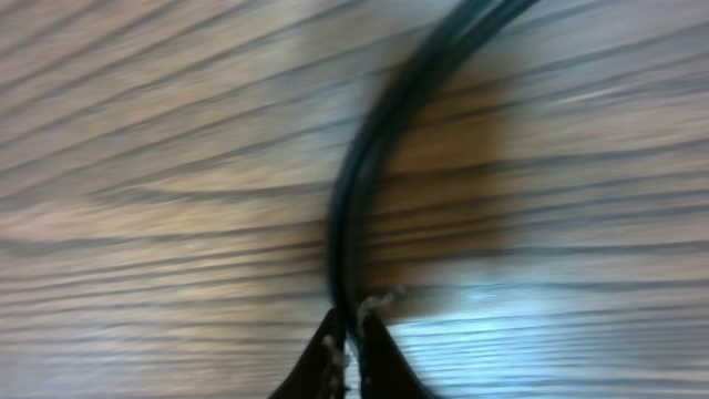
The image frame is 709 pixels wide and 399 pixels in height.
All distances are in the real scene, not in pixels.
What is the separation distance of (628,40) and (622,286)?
0.055 metres

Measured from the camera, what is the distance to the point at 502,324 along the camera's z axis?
0.093 metres

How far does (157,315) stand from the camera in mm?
114

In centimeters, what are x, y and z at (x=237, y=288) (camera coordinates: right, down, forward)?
(-3.4, 2.6, 10.5)

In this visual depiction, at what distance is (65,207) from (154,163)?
3.6 centimetres

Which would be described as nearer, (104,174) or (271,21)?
(271,21)

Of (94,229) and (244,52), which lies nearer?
(244,52)

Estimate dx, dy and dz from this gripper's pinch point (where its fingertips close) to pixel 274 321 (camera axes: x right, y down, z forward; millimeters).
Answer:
(-23, 2, 11)

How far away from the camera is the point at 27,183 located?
0.349 ft

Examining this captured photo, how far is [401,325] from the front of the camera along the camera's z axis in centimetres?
9.9

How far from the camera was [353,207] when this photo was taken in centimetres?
9.0

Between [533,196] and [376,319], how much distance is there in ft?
0.151

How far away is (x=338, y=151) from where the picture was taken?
8.7 centimetres

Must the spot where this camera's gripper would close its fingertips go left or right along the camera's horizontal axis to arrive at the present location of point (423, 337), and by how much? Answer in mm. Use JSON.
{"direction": "right", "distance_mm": 20}

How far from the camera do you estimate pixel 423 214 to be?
0.088 m

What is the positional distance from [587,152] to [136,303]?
13.2cm

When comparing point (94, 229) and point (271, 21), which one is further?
point (94, 229)

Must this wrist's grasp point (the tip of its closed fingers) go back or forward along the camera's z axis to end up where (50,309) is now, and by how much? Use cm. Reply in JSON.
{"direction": "forward", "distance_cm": 2.6}

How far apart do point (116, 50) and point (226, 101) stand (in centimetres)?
3.1

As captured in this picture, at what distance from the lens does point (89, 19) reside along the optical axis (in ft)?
0.286

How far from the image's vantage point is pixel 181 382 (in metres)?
0.121

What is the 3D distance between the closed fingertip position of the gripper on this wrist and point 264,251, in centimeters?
3.2

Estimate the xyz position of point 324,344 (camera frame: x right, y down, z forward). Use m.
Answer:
(-0.006, 0.029, 0.072)

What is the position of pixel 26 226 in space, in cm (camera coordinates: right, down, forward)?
(-10.3, 0.8, 11.2)

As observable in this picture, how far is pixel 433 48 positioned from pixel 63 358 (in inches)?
6.27
